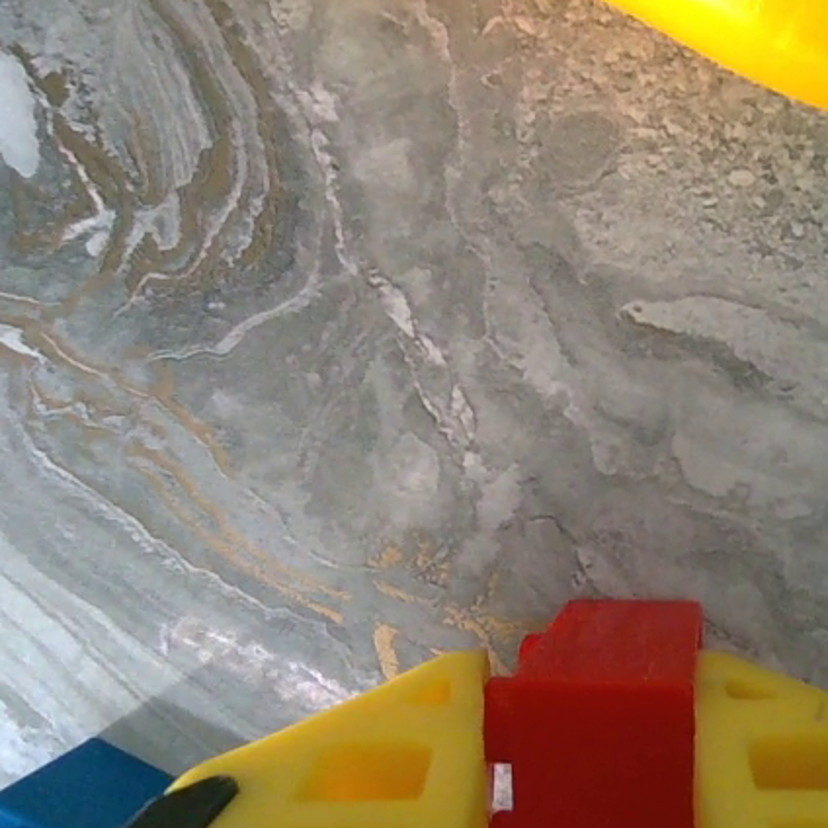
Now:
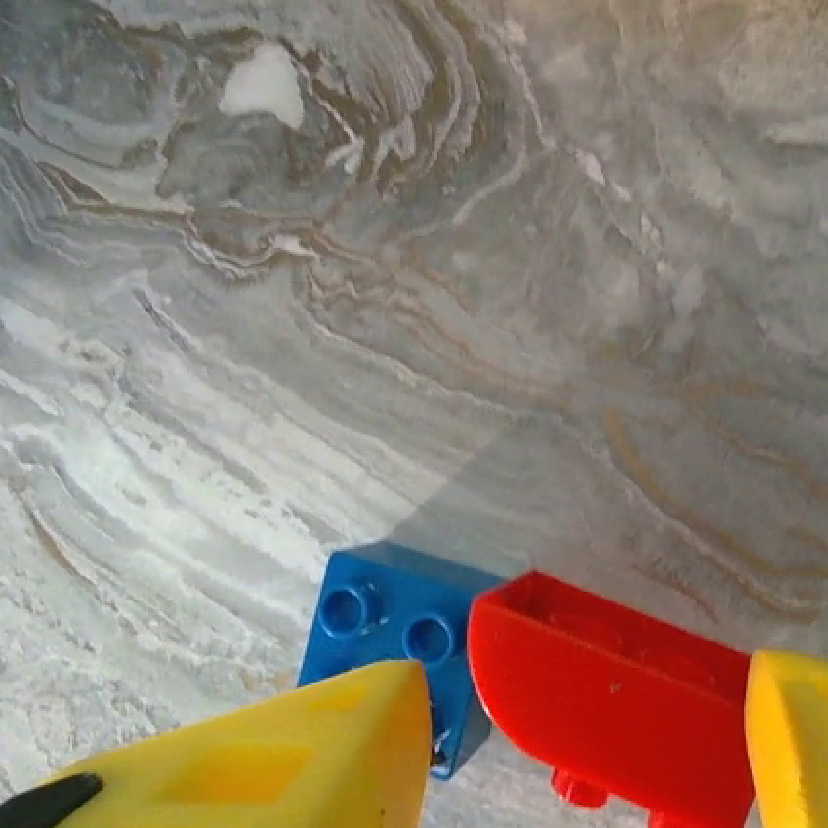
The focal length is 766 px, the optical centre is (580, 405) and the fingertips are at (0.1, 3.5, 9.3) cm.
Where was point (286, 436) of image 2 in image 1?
out of view
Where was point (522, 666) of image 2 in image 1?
out of view
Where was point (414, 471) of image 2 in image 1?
[141, 659]
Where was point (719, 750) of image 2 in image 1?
out of view
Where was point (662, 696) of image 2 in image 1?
out of view
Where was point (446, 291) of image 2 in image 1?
[200, 439]
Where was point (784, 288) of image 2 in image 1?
[616, 516]
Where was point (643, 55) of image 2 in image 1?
[483, 169]
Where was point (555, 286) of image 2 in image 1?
[336, 459]
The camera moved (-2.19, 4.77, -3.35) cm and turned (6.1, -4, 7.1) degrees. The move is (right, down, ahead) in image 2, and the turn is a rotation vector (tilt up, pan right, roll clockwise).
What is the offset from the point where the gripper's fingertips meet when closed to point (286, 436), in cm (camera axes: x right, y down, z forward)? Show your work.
Same point in image 1: out of view, so can't triangulate
Depth by eye ≈ 15.9 cm
Right of the camera = (x − centre x) × depth ÷ focal length = (286 − 580) × 15.9 ÷ 766 = -6.1 cm
Down from the camera = (y − centre y) × depth ÷ focal length = (436 − 405) × 15.9 ÷ 766 = 0.6 cm
From the fingertips = (right, down, depth) − fingertips = (-6.1, 0.6, 15.9) − (0.1, 3.5, 9.3) = (-6.2, -2.9, 6.6) cm
Between the fingers? no
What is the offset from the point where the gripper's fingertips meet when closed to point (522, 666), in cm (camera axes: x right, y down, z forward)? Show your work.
Same point in image 1: out of view, so can't triangulate
Depth by eye ≈ 10.5 cm
Right of the camera = (x − centre x) × depth ÷ focal length = (522 − 580) × 10.5 ÷ 766 = -0.8 cm
Down from the camera = (y − centre y) × depth ÷ focal length = (666 − 405) × 10.5 ÷ 766 = 3.6 cm
From the fingertips = (right, down, depth) − fingertips = (-0.8, 3.6, 10.5) − (0.1, 3.5, 9.3) = (-0.9, 0.1, 1.2) cm
Between the fingers? maybe
